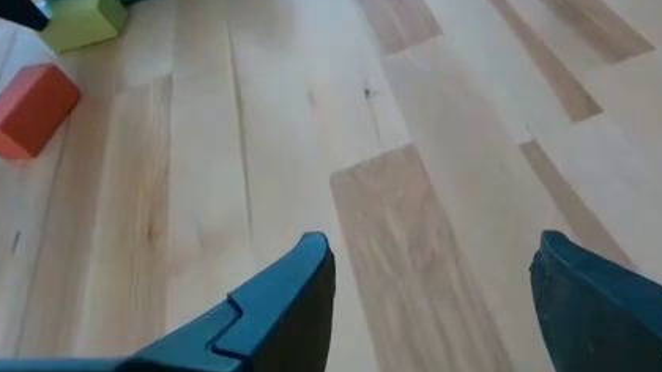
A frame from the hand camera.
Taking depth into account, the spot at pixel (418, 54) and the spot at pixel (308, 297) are 9.6 inches apart.
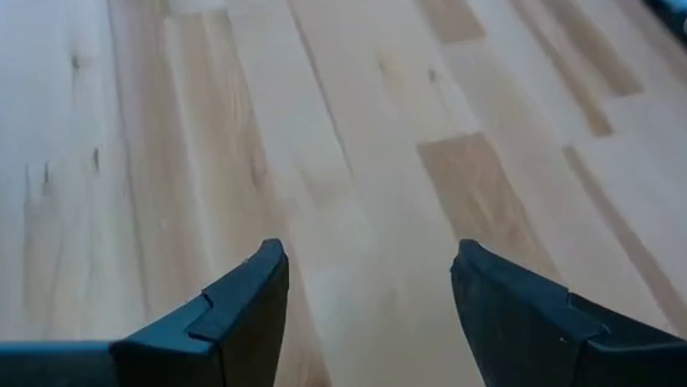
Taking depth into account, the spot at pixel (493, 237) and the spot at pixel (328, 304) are 3.9 inches apart.
